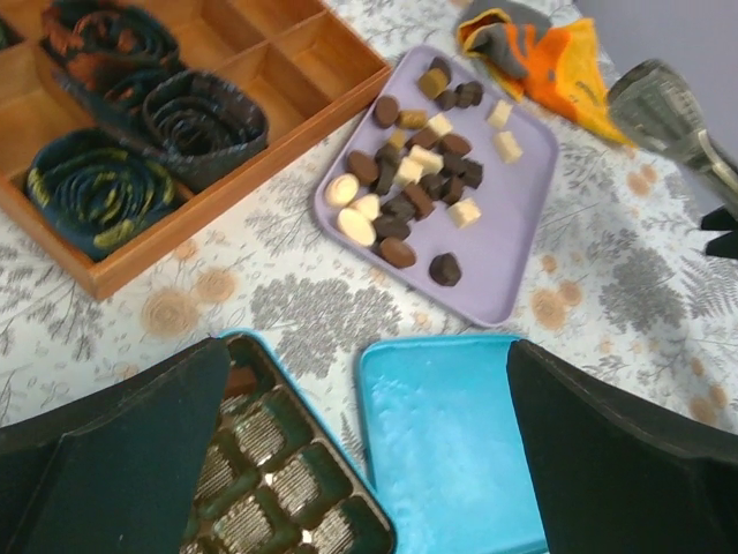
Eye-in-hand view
### The surface at [717, 451] closer than 1.9 inches to the lens?
No.

### Camera-to-surface at [265, 73] range?
~18.8 inches.

### Roughly how far is the surface at [514, 503] from the surface at [265, 73] in the actual scene?
~17.7 inches.

### What depth would a depth sensor at the camera report for the surface at [646, 261]?
~23.9 inches.

